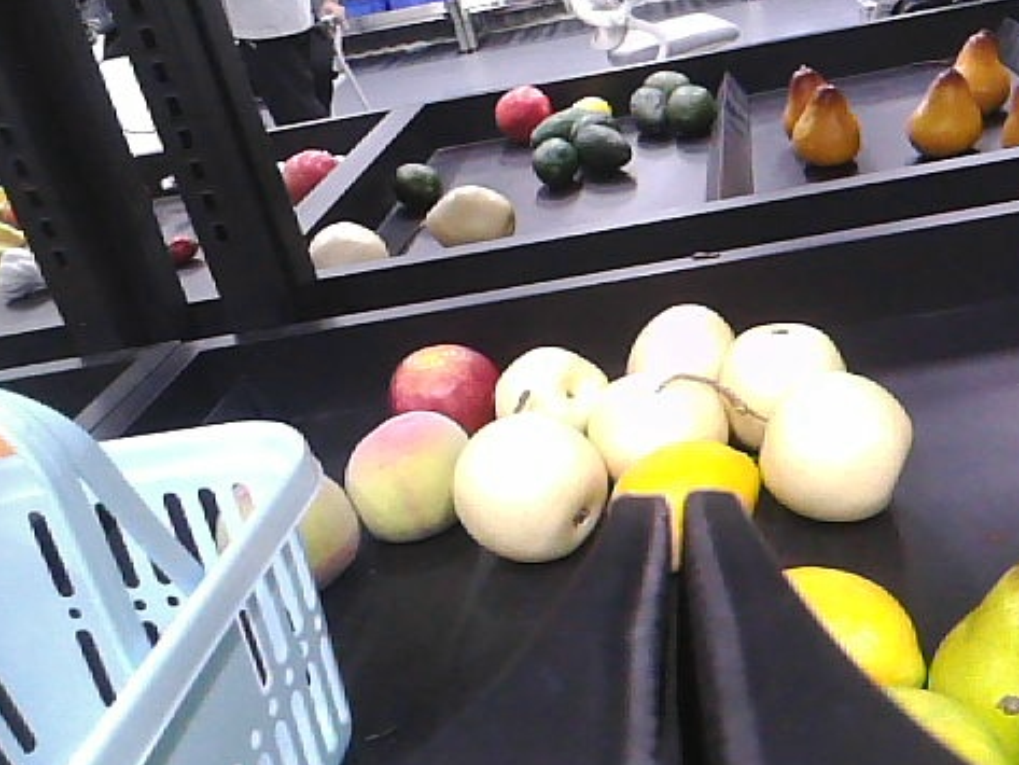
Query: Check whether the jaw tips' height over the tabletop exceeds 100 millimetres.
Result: yes
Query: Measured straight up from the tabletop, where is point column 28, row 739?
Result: ~30 millimetres
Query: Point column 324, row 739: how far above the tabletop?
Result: ~31 millimetres
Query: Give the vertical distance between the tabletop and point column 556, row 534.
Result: ~26 millimetres
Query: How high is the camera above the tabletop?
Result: ~362 millimetres
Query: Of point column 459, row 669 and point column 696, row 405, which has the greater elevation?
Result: point column 696, row 405
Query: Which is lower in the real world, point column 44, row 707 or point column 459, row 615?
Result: point column 459, row 615
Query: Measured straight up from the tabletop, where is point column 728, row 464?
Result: ~49 millimetres
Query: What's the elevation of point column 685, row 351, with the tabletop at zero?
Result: ~58 millimetres
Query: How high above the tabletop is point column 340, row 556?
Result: ~19 millimetres
